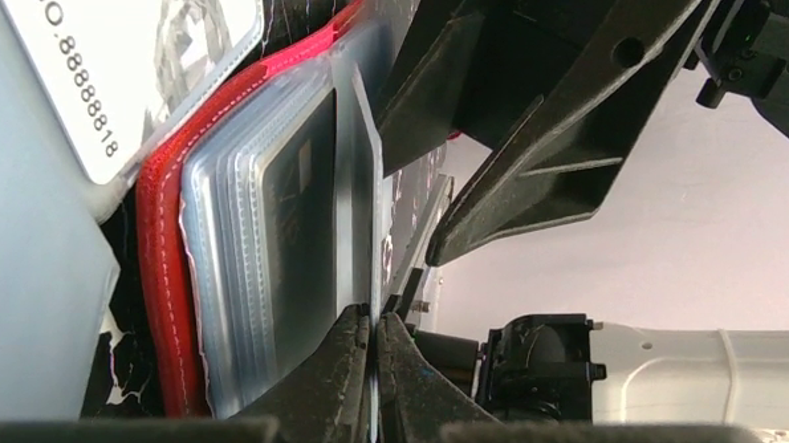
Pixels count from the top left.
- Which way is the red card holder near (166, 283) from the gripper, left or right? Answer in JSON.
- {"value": "left"}
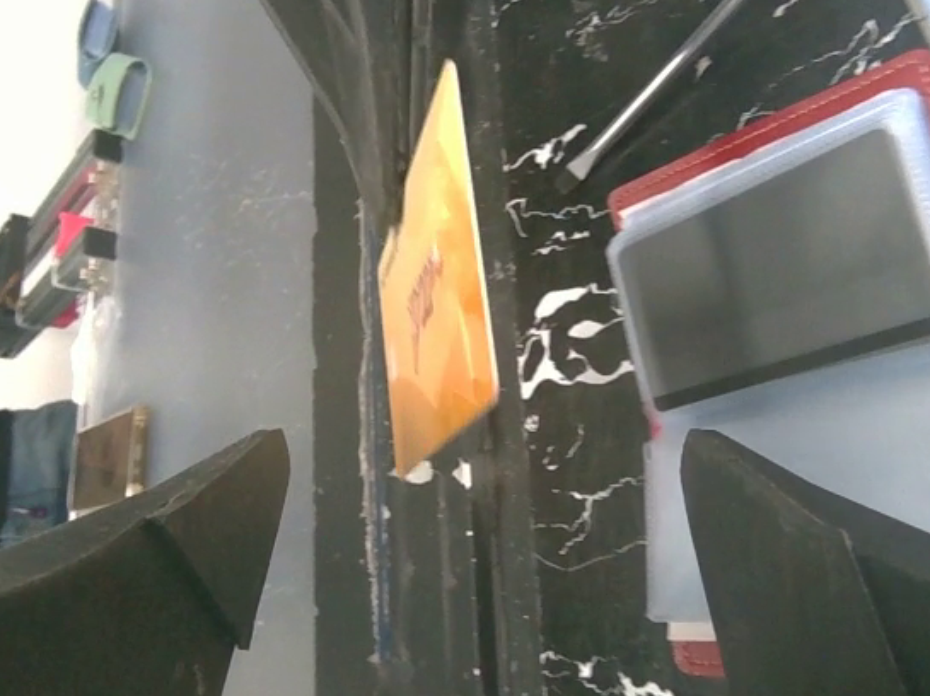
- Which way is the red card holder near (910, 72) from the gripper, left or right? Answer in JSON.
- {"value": "right"}
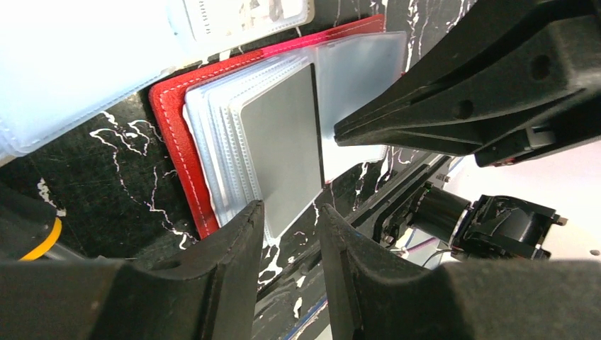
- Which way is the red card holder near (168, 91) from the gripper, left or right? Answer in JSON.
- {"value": "left"}
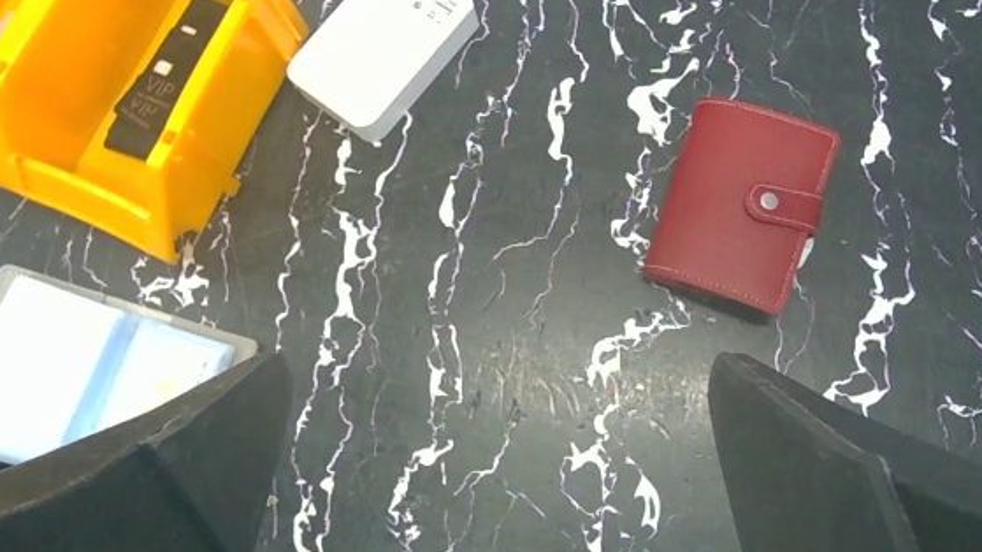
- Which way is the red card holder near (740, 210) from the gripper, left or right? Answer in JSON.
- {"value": "right"}
